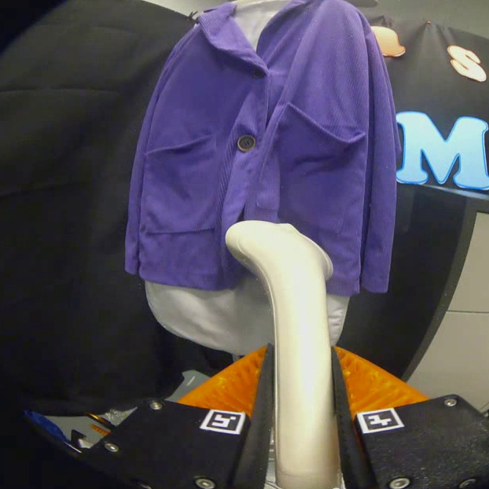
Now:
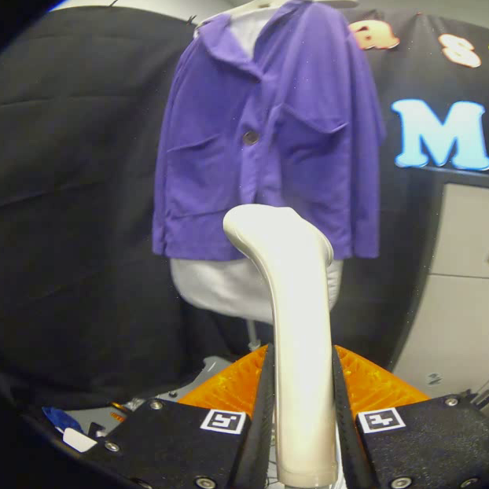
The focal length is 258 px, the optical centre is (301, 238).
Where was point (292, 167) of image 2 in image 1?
[295, 183]
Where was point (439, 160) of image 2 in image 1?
[440, 178]
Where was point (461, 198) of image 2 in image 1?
[488, 229]
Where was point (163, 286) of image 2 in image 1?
[139, 300]
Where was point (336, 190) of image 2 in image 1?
[349, 214]
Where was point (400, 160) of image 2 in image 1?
[400, 176]
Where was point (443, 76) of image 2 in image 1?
[449, 89]
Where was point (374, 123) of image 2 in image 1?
[393, 135]
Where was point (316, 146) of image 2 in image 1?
[328, 158]
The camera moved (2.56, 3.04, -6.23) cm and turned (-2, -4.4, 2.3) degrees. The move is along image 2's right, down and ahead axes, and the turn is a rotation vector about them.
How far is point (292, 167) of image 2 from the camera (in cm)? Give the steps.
Match in image 1: (295, 183)
Lens distortion: too large to triangulate
Estimated depth ≈ 35.3 cm
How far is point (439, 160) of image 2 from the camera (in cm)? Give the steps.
Match in image 1: (440, 178)
Lens distortion: too large to triangulate
Estimated depth ≈ 78.0 cm
